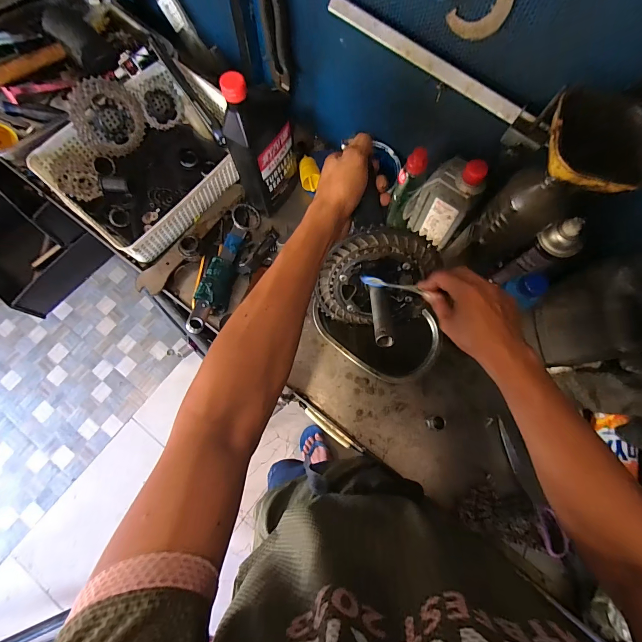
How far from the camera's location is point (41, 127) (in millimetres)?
590

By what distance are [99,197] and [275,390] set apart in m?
0.57

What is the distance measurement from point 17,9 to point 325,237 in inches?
30.50

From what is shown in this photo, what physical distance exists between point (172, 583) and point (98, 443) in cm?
143.8

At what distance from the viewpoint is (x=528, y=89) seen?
14.65 inches

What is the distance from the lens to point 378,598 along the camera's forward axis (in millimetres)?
248

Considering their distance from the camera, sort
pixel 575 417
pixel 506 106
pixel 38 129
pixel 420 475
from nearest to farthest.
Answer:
pixel 575 417
pixel 506 106
pixel 420 475
pixel 38 129

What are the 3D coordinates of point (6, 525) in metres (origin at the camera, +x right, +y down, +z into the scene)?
(-1.173, 0.762, 1.253)

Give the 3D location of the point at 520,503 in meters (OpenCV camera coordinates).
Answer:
(0.300, 0.274, 0.505)

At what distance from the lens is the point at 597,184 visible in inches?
12.16

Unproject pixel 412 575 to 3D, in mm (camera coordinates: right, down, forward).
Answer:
(75, 207, 274)

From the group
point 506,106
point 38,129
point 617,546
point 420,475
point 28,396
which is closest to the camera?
point 617,546

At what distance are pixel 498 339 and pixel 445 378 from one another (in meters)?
0.19

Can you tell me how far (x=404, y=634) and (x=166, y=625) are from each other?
153mm

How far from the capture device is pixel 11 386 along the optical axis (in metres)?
1.38

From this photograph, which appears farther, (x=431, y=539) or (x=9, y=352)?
(x=9, y=352)

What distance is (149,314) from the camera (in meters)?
1.45

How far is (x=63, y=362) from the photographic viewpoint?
1418 millimetres

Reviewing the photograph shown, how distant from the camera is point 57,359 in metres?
1.42

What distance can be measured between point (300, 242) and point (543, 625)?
350 millimetres

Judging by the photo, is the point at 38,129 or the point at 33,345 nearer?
the point at 38,129

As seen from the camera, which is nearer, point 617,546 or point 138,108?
point 617,546

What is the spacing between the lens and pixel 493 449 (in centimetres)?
53.8
